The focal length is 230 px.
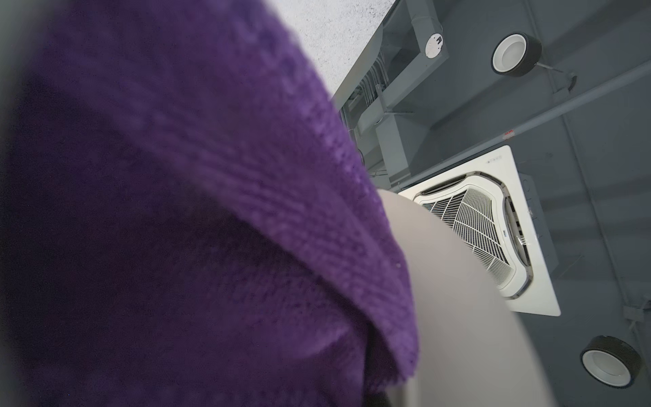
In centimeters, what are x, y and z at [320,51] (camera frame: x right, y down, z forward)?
(-2.4, -33.7, 50.8)

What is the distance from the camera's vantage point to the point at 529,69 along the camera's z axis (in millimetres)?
1032

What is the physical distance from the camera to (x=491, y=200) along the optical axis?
121.9 centimetres

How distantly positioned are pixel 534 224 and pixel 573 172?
1.781 feet

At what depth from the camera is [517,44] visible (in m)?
0.980

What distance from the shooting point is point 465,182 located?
4.299 ft

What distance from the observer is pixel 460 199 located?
4.436 feet

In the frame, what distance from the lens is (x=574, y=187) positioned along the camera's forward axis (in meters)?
1.339

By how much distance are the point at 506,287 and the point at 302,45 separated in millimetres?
1462

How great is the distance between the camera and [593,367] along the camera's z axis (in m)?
0.976

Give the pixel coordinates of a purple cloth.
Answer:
[176, 210]

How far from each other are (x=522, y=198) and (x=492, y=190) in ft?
0.425

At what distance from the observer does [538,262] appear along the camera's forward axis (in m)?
1.118

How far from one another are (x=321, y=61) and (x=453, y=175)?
112.5cm

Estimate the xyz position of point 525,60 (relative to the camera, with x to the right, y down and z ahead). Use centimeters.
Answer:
(83.6, -61.5, 97.9)
